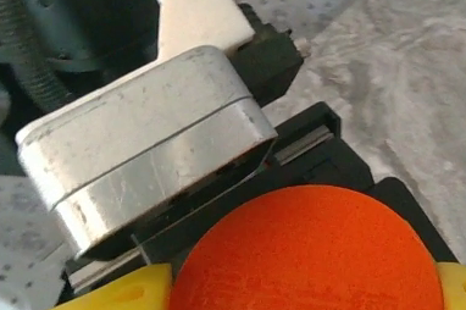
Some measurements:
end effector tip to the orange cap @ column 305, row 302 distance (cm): 1.6
